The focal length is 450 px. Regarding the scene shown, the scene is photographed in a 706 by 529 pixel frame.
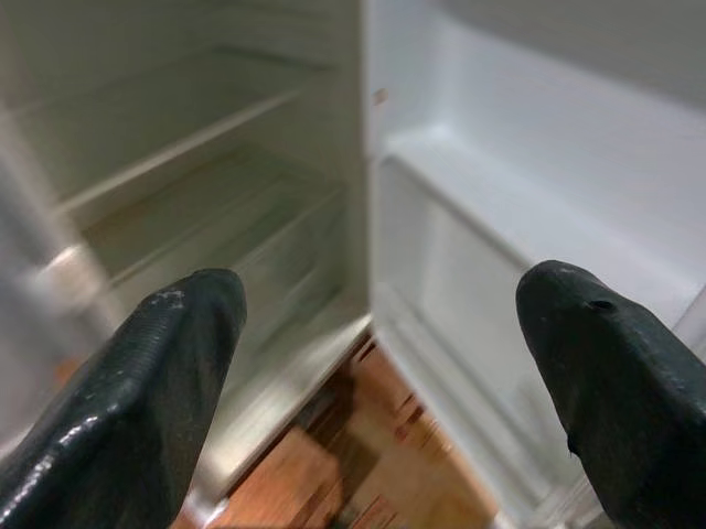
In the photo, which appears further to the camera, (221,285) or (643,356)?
(221,285)

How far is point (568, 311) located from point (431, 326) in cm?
51.7

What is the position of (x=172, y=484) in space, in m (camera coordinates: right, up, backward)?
(-0.029, -0.035, -0.070)

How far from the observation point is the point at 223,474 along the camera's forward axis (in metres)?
0.57

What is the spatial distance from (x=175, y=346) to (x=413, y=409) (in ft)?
2.86

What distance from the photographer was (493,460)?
19.73 inches

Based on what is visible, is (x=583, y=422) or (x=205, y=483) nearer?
(x=583, y=422)

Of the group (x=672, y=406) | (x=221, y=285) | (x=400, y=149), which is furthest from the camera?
(x=400, y=149)

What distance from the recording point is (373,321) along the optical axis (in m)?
0.71

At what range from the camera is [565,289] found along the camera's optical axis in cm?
8.7

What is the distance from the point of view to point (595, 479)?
0.242ft

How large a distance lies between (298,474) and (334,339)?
212mm

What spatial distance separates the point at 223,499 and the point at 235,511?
0.104ft

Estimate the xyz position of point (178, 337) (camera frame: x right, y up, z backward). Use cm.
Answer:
(-2.7, -1.1, -6.9)

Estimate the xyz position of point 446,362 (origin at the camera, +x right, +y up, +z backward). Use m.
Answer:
(0.115, -0.125, -0.573)

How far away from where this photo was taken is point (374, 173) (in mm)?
503

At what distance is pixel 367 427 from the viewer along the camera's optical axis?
0.93m

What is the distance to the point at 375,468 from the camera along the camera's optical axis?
0.88 meters

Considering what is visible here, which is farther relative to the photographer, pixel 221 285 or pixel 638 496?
pixel 221 285

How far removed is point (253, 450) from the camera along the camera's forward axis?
1.917ft

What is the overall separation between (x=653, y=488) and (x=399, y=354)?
0.60 meters

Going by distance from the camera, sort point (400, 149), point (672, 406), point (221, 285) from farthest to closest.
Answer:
1. point (400, 149)
2. point (221, 285)
3. point (672, 406)

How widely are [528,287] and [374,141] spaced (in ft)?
1.27
